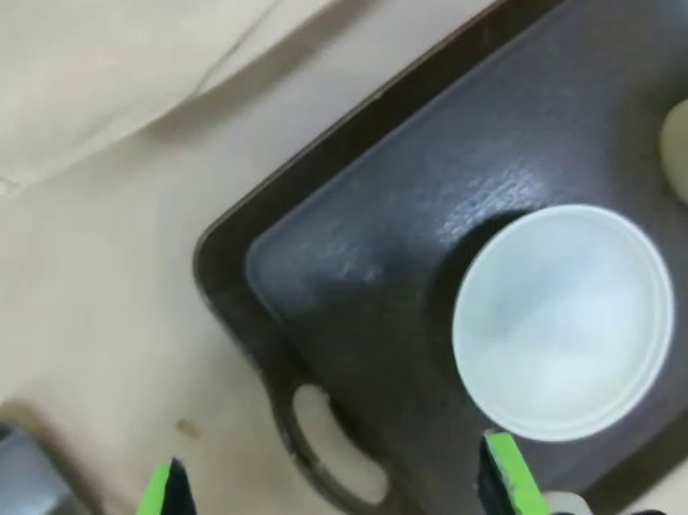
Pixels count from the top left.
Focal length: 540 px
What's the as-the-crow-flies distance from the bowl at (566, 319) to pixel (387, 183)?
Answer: Looks like 5.1 inches.
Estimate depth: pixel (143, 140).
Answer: It's roughly 11.4 inches from the lens.
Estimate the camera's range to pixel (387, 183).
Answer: I'd say 11.7 inches.
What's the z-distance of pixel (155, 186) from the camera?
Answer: Estimated at 11.5 inches.
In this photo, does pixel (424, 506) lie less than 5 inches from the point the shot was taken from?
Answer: nope
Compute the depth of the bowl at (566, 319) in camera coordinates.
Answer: 11.4 inches or so.
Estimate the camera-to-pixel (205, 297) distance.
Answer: The camera is 11.6 inches from pixel (205, 297).
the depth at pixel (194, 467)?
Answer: Pixel (194, 467) sits about 12.3 inches away.
